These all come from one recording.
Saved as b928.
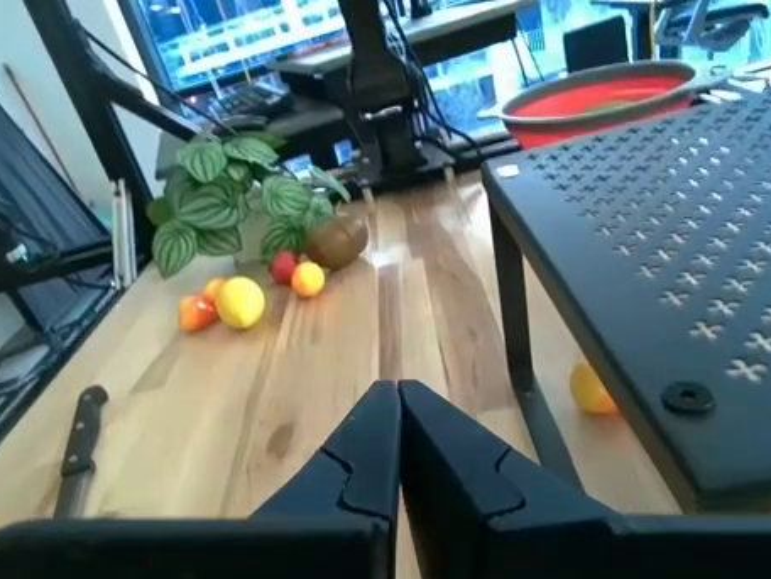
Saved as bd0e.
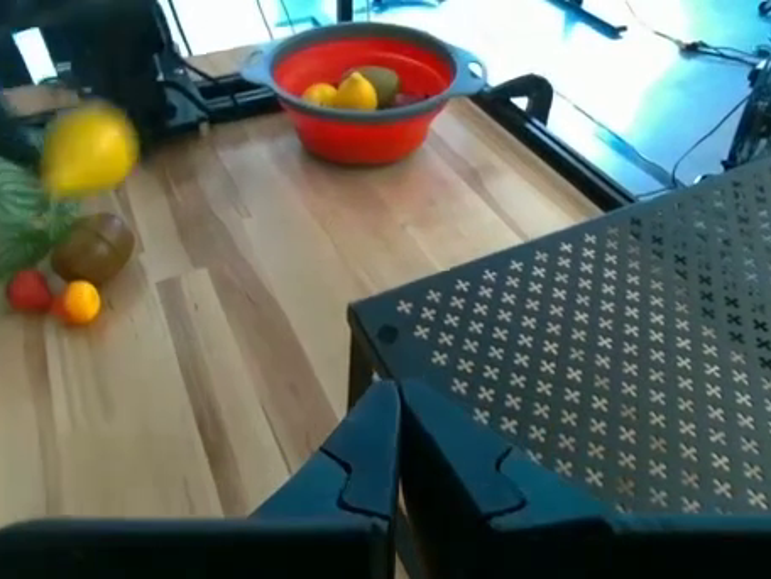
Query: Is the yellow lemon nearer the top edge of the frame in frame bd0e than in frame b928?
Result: yes
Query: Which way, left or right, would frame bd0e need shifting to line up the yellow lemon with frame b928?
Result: right
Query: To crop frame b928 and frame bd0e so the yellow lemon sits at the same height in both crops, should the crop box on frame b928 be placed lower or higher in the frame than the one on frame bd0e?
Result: lower
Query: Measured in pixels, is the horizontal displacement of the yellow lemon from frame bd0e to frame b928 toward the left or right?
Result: right
